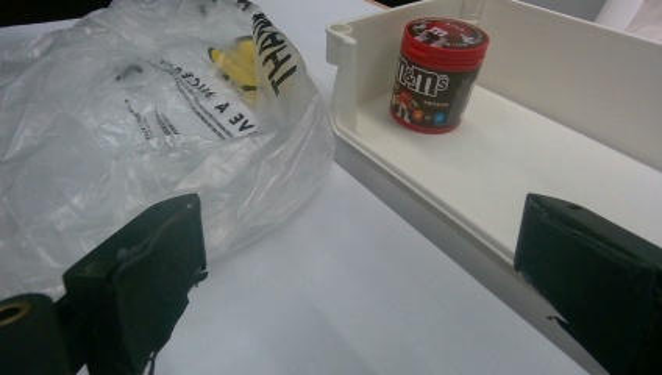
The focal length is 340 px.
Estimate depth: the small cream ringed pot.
Can't see any small cream ringed pot.
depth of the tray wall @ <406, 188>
21.5 cm.
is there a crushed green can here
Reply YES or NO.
NO.
